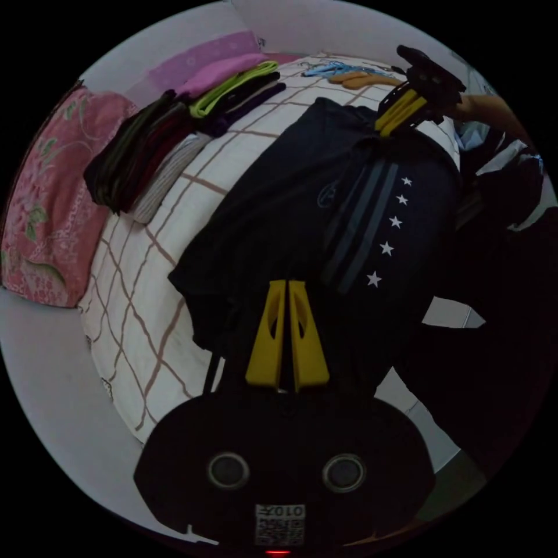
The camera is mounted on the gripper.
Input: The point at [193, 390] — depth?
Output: 26.6cm
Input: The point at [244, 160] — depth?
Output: 31.1cm
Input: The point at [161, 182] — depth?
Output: 32.5cm
